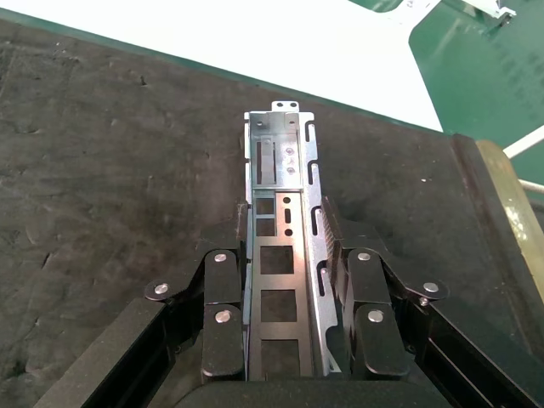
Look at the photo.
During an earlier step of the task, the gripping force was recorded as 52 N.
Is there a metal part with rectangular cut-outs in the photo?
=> Yes, there is a metal part with rectangular cut-outs.
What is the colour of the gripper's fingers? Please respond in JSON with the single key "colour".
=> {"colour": "black"}
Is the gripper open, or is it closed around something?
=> The gripper is closed around a long metal part.
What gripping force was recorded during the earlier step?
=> The gripping force recorded during the earlier step was 52 N.
Distance of the spot at x=53, y=187 from the lens, in centimeters? Leave out the unit.
=> 15.6
What is the depth value of the point at x=21, y=304, in centimeters? Leave out the unit.
=> 13.3
Pick the farther one: the point at x=390, y=161 or the point at x=164, y=75.
=> point at x=390, y=161
